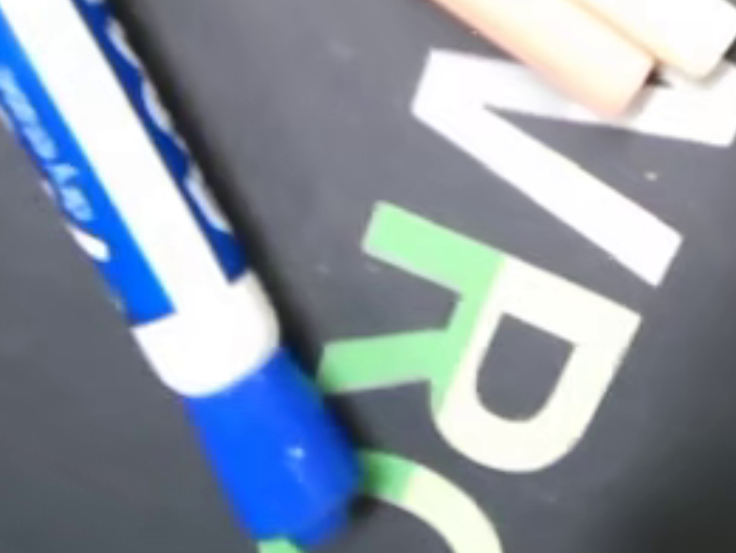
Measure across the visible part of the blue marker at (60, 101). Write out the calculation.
True span ≈ 1.7 cm
Endpoints: (11, 132), (137, 56)
Span in pixels = √((137 - 11)² + (132 - 56)²) = 147 px
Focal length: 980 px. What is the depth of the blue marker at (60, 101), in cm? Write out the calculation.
Depth = focal length × true span / span in pixels = 980 × 1.7 / 147 = 11.3 cm
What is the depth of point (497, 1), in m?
0.111
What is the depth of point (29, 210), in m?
0.143
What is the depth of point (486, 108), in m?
0.125
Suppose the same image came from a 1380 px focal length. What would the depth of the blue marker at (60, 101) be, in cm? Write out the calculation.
Depth = focal length × true span / span in pixels = 1380 × 1.7 / 147 = 16.0 cm
